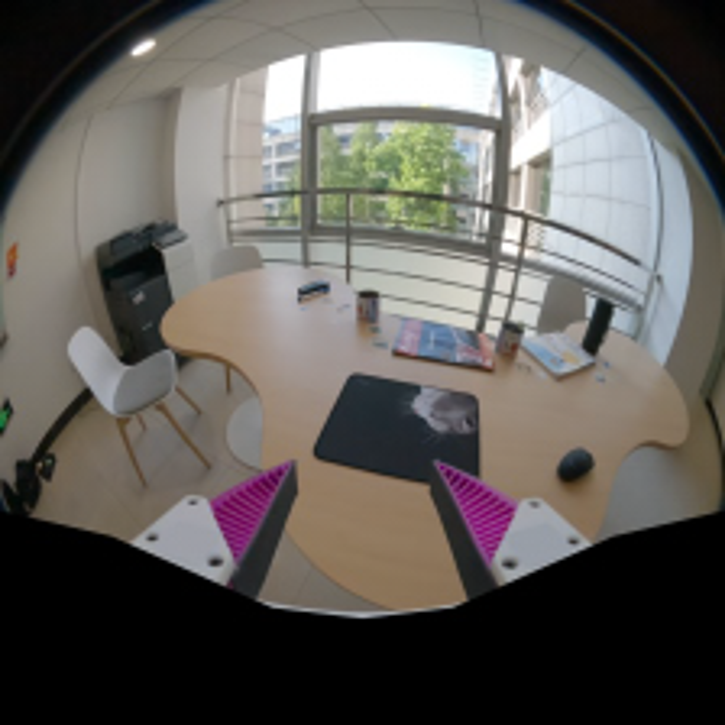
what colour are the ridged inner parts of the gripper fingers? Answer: bright pink / magenta
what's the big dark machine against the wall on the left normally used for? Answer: printing and copying documents
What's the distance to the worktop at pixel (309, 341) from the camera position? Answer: 78 cm
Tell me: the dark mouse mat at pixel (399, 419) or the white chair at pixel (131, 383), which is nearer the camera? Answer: the dark mouse mat
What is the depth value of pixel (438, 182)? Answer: 168 cm
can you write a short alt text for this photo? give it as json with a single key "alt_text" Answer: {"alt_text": "fisheye view from a gripper over a curvy wooden desk in an office, with a large window and green trees outside"}
